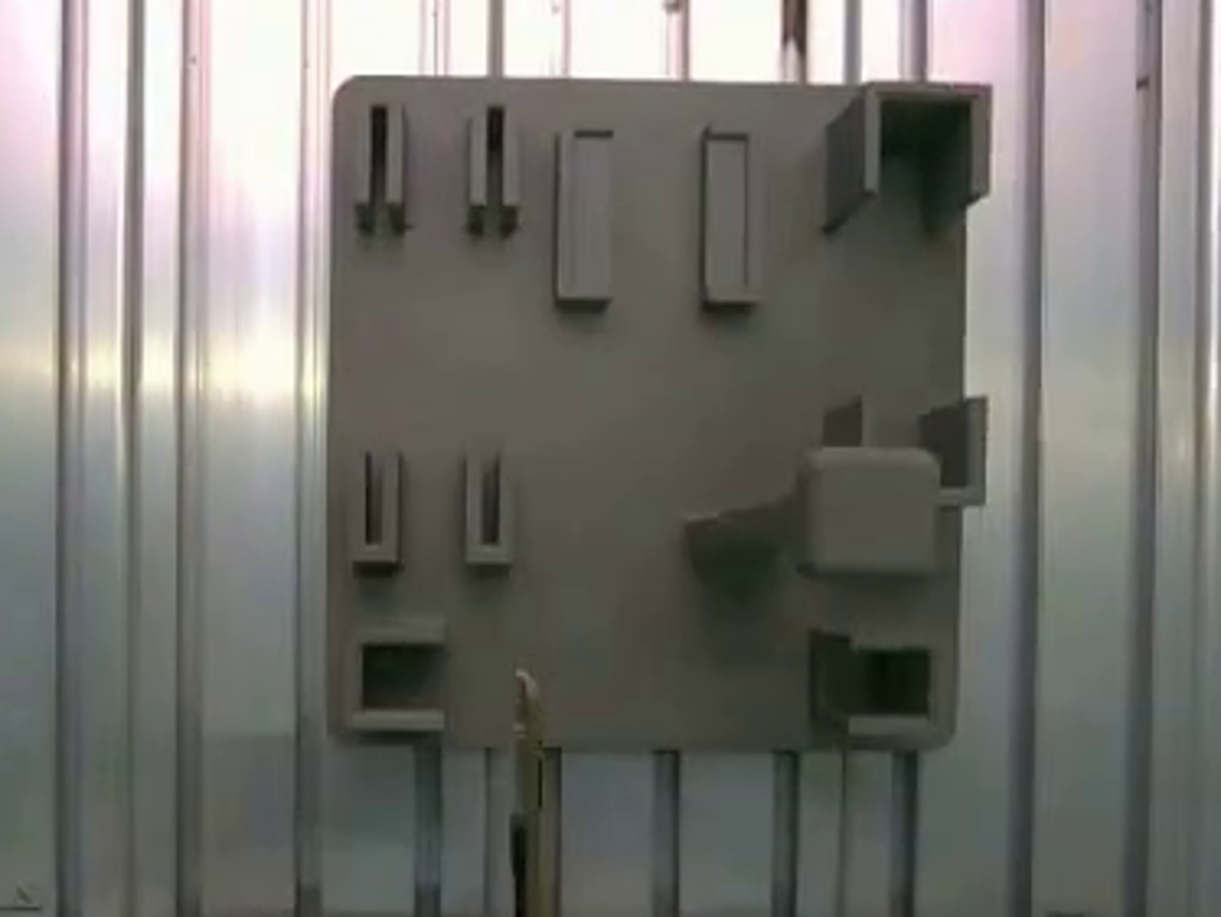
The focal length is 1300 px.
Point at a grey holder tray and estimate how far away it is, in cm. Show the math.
Position in the image: (657, 432)
Endpoints: (652, 746), (661, 87)
Size in pixels = √((661 - 652)² + (746 - 87)²) = 659 px
Real size ≈ 21.5 cm
Depth = focal length × real size / size in pixels = 1300 × 21.5 / 659 = 42.4 cm
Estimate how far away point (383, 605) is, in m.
0.422
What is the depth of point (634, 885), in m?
0.430
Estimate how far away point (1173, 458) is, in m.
0.430
